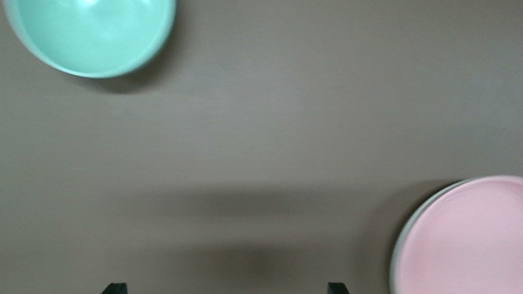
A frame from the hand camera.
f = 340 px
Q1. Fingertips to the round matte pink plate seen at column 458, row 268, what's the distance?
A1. 32.1 centimetres, roughly.

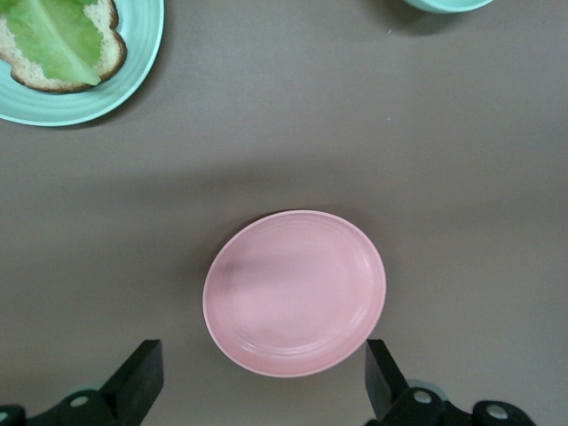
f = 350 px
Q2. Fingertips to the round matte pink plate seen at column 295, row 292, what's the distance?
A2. 23.1 centimetres, roughly.

